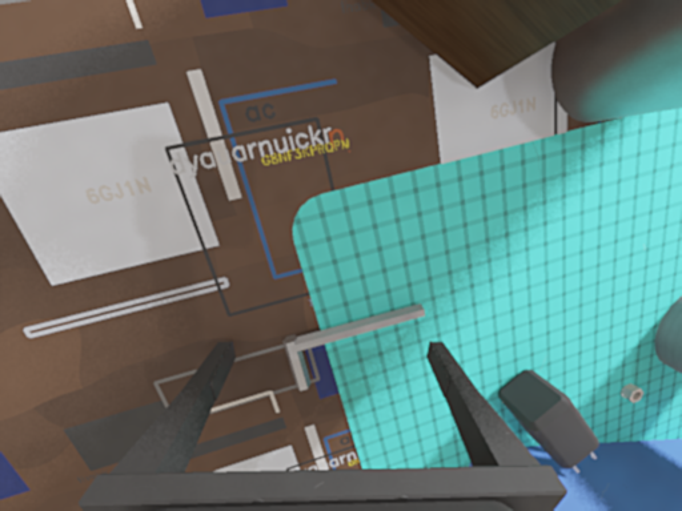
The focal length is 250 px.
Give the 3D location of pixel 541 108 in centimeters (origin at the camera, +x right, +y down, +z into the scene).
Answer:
(9.3, -6.9, 11.5)

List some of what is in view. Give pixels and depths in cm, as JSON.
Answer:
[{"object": "nut", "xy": [632, 393], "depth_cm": 16.2}, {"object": "hex key", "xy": [340, 333], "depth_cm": 11.6}, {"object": "charger", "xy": [549, 418], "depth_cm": 12.3}]

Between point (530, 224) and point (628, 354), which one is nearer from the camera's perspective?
point (530, 224)

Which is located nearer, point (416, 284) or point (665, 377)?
point (416, 284)

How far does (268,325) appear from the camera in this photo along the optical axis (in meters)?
0.117

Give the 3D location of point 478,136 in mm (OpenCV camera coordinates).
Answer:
(63, -55, 113)

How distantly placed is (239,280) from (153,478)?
66 millimetres

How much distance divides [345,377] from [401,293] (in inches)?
2.10

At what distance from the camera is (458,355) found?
138mm

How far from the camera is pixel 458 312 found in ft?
0.432

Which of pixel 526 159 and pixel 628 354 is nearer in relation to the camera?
pixel 526 159

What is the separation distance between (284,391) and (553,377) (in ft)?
0.540

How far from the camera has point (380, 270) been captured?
0.119 metres

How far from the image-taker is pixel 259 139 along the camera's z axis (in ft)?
0.325

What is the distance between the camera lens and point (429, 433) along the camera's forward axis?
0.148 m

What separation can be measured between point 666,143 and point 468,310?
0.443 feet

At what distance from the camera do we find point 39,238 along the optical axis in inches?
3.73

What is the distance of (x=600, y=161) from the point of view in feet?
0.410
